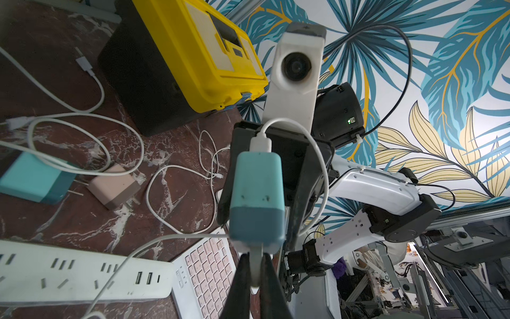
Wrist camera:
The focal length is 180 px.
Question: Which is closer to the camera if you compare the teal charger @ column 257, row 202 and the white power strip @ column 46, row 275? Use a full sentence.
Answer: Of the teal charger @ column 257, row 202 and the white power strip @ column 46, row 275, nearest the camera position is the teal charger.

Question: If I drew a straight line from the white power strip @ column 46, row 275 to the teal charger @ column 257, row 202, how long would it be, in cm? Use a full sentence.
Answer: Taking depth into account, the white power strip @ column 46, row 275 and the teal charger @ column 257, row 202 are 22.2 cm apart.

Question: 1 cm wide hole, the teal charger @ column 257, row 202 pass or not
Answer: No.

